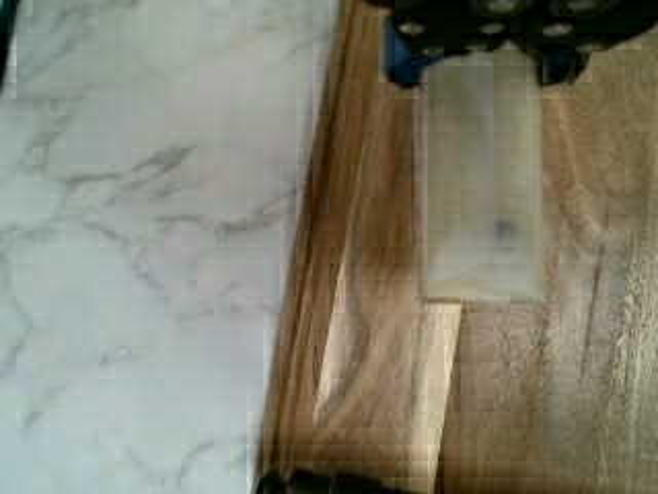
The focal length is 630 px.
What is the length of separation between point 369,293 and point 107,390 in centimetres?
16.1

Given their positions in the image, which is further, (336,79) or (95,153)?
(95,153)

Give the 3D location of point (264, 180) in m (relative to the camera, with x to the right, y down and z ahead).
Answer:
(-0.036, -0.038, 0.357)

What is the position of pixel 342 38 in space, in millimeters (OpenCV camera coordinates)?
(7, -112, 339)

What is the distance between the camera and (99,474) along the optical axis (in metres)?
0.360

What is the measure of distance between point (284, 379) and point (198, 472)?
0.242 ft

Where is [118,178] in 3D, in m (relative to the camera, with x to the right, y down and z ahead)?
(-0.123, -0.040, 0.375)

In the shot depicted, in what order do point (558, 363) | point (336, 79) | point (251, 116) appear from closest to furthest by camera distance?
point (558, 363) → point (336, 79) → point (251, 116)

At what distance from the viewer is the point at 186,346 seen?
356mm

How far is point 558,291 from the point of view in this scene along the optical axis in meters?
0.306

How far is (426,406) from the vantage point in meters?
0.315

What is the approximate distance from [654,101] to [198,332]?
10.39 inches

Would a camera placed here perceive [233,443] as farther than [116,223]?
No

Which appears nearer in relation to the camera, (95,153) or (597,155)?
(597,155)

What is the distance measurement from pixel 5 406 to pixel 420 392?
9.49 inches

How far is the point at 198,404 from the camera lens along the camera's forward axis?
0.352 metres

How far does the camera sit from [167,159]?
0.370m

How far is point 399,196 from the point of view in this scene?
1.067 ft

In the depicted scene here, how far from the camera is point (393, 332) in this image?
0.321 m

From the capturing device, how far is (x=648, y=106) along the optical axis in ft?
0.998

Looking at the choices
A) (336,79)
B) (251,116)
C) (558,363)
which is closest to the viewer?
(558,363)

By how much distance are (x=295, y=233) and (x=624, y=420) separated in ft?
0.602

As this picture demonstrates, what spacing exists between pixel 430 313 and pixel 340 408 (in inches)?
2.62
